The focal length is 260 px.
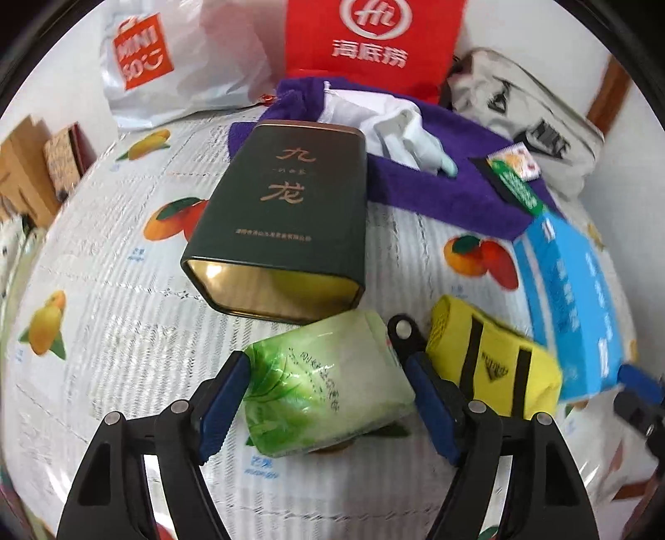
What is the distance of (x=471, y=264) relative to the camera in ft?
0.604

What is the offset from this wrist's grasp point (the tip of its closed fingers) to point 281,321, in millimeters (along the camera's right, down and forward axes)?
(-27, -16, 15)

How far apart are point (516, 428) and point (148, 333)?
19.4 cm

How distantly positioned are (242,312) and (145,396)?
0.083 metres

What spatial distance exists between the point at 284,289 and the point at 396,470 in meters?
0.114

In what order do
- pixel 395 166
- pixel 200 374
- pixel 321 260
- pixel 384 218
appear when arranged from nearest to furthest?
1. pixel 321 260
2. pixel 200 374
3. pixel 395 166
4. pixel 384 218

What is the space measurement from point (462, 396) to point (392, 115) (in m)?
0.195

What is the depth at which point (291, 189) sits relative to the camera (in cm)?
11.1

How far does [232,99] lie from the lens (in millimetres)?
244

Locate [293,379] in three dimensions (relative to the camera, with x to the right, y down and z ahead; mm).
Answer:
(-15, 39, 105)

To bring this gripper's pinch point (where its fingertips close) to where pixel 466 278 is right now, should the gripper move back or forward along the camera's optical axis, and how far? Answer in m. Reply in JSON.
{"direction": "forward", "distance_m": 0.047}

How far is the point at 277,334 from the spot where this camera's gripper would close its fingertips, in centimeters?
3.3

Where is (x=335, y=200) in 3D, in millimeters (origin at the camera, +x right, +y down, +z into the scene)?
(3, -40, 111)

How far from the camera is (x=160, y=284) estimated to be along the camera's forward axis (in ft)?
0.487

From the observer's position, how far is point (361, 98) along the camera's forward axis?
21.9cm

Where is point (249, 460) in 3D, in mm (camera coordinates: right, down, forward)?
(-41, 90, 107)

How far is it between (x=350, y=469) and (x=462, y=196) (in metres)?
0.206

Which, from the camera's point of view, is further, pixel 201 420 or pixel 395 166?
pixel 395 166

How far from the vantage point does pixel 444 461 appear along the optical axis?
0.373ft

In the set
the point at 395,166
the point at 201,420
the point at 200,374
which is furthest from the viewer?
the point at 395,166

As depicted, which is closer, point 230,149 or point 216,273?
point 216,273

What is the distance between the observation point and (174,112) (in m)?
0.231

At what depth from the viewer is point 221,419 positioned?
76 millimetres

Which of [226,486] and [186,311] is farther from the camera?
[186,311]

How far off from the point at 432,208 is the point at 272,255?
0.508 ft

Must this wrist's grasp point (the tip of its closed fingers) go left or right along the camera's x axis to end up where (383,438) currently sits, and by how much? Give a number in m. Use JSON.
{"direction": "right", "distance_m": 0.031}

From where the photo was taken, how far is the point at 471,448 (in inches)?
2.08
